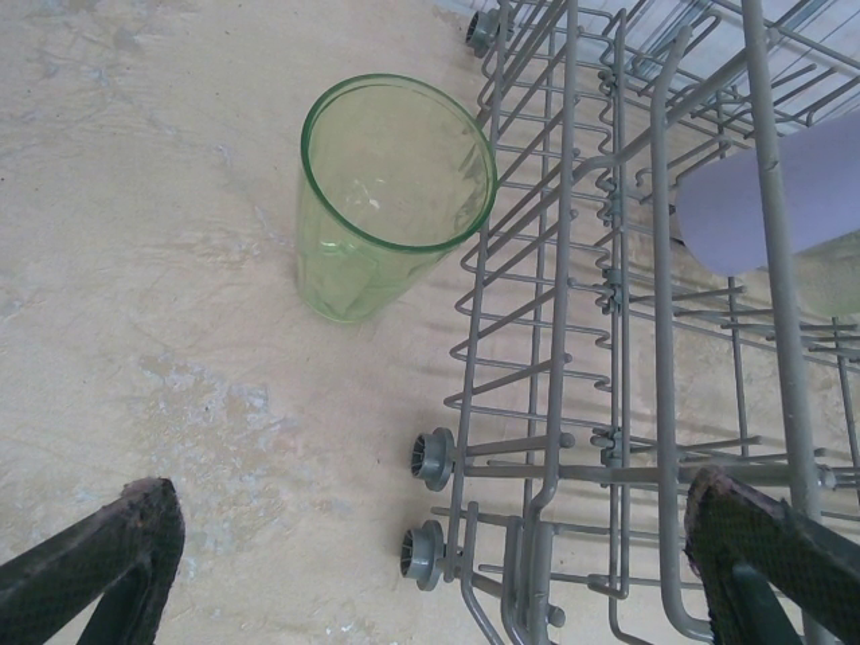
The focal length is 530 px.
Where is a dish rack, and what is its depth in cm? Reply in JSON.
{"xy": [544, 70], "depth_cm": 39.9}
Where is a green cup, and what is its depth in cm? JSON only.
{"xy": [398, 178], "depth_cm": 27.2}
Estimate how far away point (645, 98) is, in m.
0.474
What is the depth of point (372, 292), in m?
0.253
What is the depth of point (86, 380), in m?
0.276
